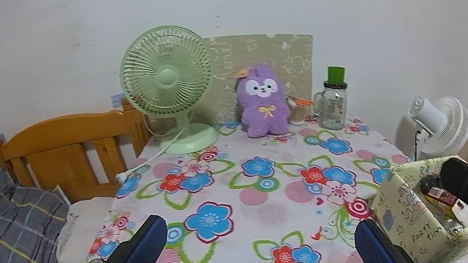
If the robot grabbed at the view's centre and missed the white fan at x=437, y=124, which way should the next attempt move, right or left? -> right
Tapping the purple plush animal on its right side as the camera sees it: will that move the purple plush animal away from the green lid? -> yes
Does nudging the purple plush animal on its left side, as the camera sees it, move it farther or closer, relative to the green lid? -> closer
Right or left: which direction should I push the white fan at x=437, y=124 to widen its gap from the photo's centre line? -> right
